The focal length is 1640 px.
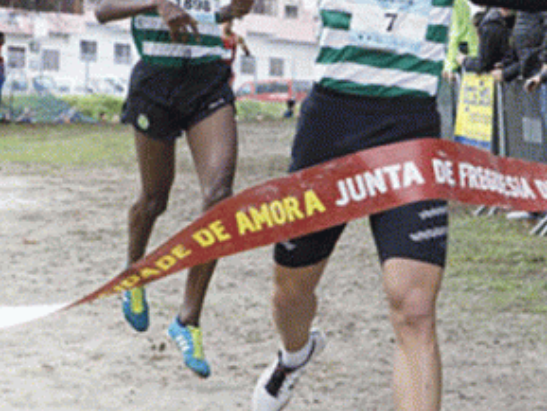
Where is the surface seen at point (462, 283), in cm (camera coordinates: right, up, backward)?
(131, -54, -1133)

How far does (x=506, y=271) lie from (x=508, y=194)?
22.8 feet

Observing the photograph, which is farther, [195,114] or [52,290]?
[52,290]

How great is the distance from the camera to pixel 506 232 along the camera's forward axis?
1434 centimetres

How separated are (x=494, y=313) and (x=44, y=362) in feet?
9.88

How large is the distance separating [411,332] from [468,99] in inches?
494

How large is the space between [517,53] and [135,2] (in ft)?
30.0

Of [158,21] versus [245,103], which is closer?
[158,21]

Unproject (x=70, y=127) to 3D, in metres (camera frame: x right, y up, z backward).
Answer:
(-4.45, 1.71, -36.15)

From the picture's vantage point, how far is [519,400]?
7.47 m

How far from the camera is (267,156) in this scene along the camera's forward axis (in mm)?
25719

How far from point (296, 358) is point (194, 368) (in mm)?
1239

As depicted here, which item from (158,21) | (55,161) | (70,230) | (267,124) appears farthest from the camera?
(267,124)

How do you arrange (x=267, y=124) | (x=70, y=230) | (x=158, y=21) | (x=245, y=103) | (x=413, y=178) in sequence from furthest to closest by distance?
(x=245, y=103) > (x=267, y=124) > (x=70, y=230) > (x=158, y=21) > (x=413, y=178)

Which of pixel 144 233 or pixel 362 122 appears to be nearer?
pixel 362 122

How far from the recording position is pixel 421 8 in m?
4.89

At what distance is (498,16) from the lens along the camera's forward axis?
15.5 metres

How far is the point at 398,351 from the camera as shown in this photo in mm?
4598

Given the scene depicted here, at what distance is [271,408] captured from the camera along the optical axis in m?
5.79

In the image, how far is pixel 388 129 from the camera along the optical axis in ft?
16.1

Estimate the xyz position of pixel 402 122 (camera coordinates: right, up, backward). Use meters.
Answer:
(0.39, 0.25, -4.91)

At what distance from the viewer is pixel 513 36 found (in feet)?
50.3

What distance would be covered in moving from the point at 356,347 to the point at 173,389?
157 centimetres
